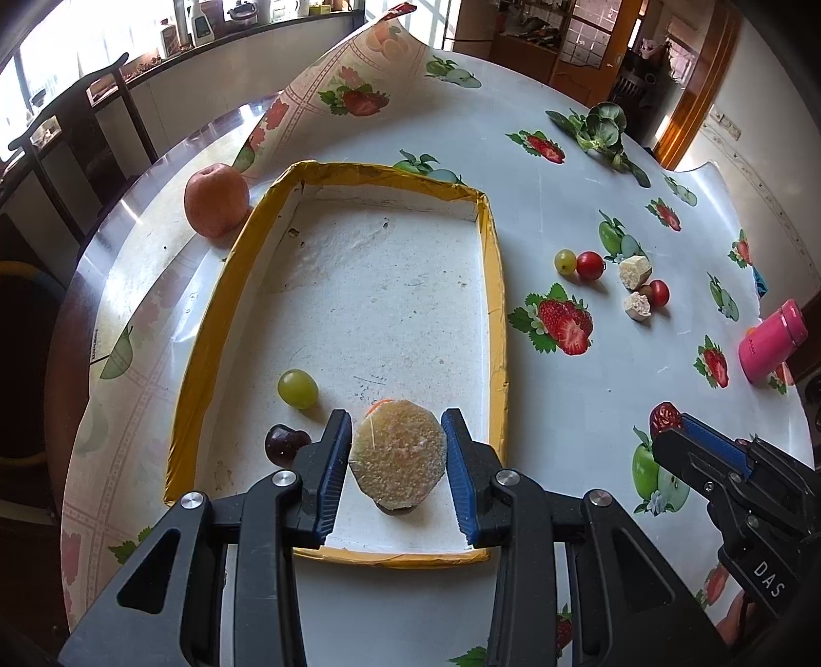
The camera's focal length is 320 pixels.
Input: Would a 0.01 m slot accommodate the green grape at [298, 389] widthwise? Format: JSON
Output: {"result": false}
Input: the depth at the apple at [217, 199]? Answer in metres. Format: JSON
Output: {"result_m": 0.237}
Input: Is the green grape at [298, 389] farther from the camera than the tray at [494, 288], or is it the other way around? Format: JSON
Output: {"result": "tray"}
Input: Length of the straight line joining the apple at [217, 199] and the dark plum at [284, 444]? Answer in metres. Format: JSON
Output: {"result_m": 0.223}
